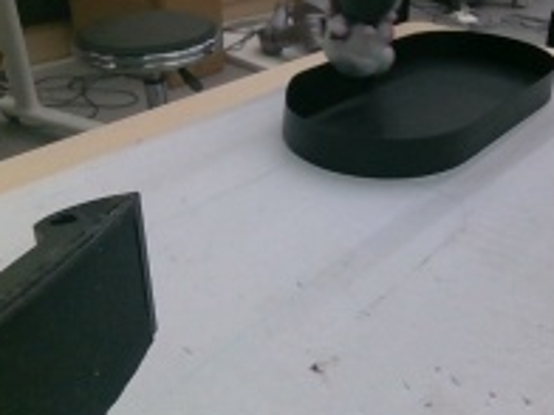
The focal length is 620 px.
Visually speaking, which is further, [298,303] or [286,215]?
[286,215]

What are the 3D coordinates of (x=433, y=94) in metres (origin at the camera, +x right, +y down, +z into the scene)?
(0.141, -0.102, 0.533)

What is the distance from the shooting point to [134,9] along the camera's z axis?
2293 millimetres

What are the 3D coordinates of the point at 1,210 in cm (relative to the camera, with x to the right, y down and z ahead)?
(-15.9, 0.1, 39.3)

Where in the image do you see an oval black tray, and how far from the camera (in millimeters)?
(419, 108), 505 millimeters

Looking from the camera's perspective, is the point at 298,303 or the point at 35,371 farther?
the point at 298,303

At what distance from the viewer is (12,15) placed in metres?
1.91

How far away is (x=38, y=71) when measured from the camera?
257.7 centimetres

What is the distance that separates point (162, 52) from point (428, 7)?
252.4cm

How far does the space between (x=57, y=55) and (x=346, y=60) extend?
7.820ft

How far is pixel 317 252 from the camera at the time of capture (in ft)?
1.11

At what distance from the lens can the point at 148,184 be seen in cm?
41.2

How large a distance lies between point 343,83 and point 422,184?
0.540ft

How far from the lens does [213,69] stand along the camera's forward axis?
2.58m

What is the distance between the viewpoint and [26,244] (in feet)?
1.18

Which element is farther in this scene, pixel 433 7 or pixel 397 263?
pixel 433 7

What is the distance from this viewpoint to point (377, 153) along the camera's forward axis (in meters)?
0.40

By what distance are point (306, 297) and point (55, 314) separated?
0.790 feet
